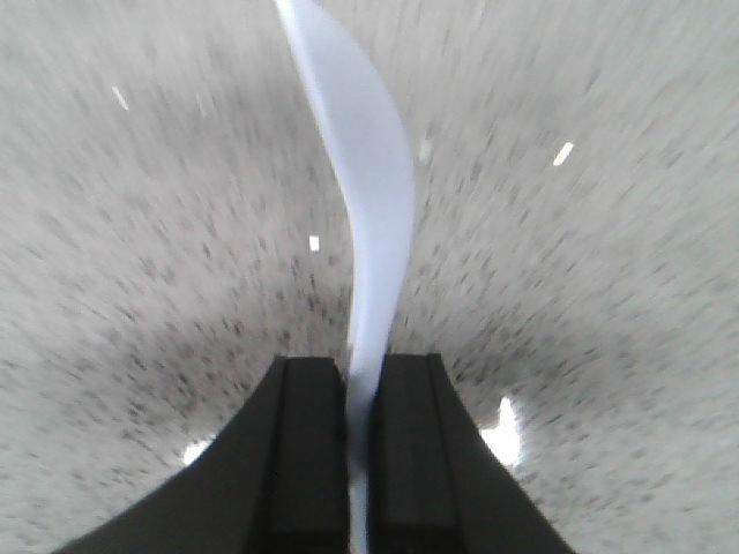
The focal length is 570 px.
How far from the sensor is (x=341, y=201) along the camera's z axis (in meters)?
0.20

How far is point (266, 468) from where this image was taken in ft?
0.25

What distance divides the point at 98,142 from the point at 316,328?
0.10 meters

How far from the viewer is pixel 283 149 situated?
0.20 meters

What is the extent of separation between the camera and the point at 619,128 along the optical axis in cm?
21.1

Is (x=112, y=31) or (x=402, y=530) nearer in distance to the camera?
(x=402, y=530)

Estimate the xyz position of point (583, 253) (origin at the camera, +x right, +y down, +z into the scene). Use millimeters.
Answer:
(81, 0, 205)

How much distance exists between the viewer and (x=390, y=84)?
0.21m

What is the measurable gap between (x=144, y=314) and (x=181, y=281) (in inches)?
0.67

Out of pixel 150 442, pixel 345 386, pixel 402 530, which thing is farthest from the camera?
pixel 150 442

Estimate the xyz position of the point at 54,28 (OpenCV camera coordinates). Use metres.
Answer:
(-0.107, -0.080, 0.204)

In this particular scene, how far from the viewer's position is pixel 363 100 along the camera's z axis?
11.6 cm

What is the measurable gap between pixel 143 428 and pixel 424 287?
0.355 feet

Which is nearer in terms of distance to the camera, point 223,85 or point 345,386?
point 345,386

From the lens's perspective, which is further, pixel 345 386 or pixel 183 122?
pixel 183 122

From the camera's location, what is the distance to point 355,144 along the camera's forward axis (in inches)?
4.52

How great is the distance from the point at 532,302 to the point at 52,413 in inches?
6.70

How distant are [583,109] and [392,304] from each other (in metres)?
0.14

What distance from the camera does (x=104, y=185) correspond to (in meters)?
0.20

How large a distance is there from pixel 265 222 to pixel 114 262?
5.2cm

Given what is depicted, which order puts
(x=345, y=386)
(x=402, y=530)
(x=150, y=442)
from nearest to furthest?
(x=402, y=530) → (x=345, y=386) → (x=150, y=442)

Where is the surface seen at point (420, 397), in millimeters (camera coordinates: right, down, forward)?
(11, 24, 96)

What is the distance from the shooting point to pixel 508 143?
8.24 inches
